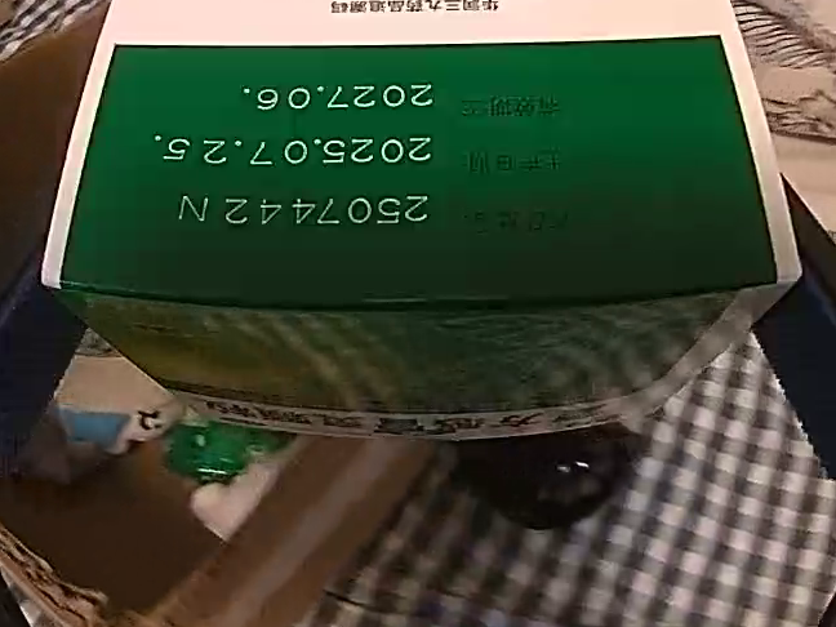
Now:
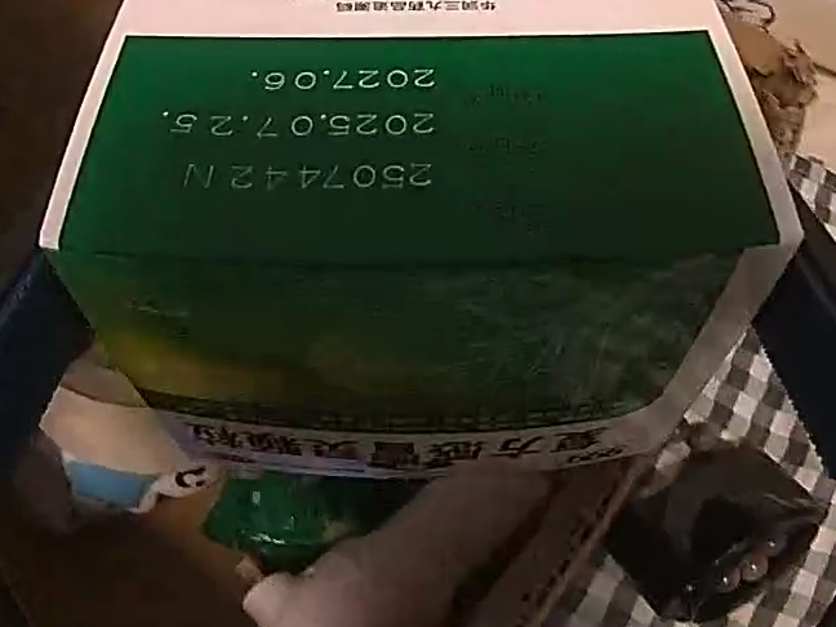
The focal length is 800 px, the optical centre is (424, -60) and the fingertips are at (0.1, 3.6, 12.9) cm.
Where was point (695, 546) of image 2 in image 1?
[534, 468]
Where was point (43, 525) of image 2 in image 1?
[45, 478]
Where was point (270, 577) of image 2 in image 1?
[211, 485]
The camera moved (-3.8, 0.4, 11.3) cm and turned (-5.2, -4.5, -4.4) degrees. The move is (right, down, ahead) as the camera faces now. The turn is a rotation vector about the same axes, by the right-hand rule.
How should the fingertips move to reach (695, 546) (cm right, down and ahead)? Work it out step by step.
Same point in image 1: (534, 468)
Lens distortion: too large to triangulate
Estimated depth ~ 20.2 cm
Right of the camera ~ 9.2 cm
Down from the camera ~ 20.6 cm
Offset = (right, down, depth) - fingertips = (9.2, 20.6, 20.2) - (0.1, 3.6, 12.9) = (9.1, 17.0, 7.3) cm
Between the fingers? no
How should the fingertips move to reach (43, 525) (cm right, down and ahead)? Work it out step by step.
Same point in image 1: (45, 478)
Lens distortion: too large to triangulate
Estimated depth ~ 19.5 cm
Right of the camera ~ -13.1 cm
Down from the camera ~ 20.0 cm
Offset = (right, down, depth) - fingertips = (-13.1, 20.0, 19.5) - (0.1, 3.6, 12.9) = (-13.2, 16.4, 6.6) cm
Between the fingers? no
